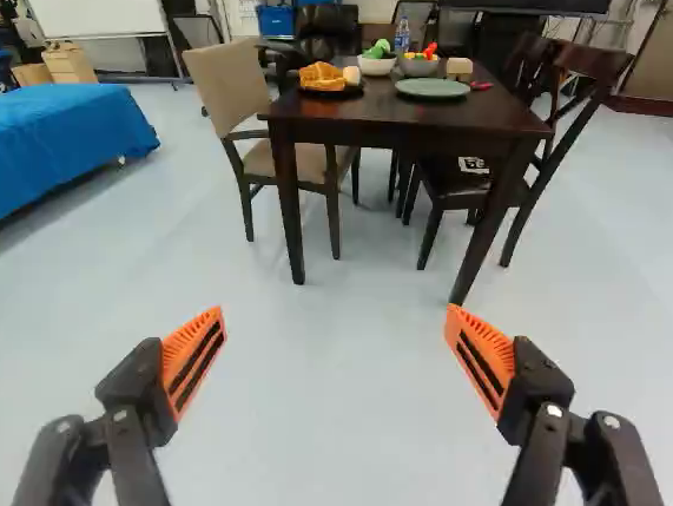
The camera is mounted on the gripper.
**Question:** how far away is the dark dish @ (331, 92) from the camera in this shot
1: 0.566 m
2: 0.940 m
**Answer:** 2

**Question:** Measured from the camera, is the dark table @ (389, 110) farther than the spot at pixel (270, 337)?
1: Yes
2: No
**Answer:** 2

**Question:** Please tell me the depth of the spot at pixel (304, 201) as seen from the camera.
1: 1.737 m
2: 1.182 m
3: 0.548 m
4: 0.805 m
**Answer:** 1

